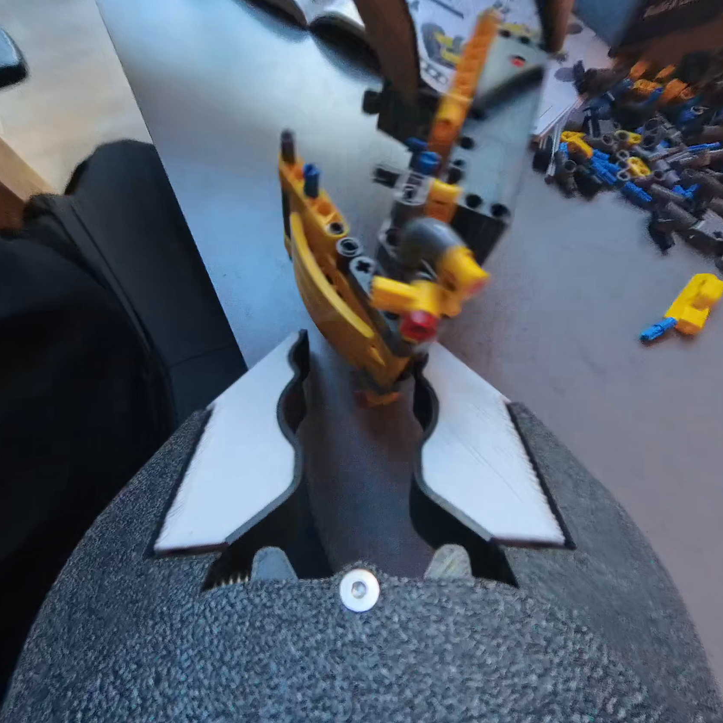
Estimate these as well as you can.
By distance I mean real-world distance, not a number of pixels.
straight-line distance the spot at pixel x=258, y=551 to the spot at pixel x=203, y=344: 21.5 centimeters
the spot at pixel x=203, y=344 depth (from camera): 25.2 centimeters
camera range gap the spot at pixel x=69, y=247 over the spot at pixel x=228, y=218: 9.9 centimeters
the spot at pixel x=258, y=551 depth: 6.5 centimeters
distance from camera to the spot at pixel x=112, y=13: 25.3 centimeters
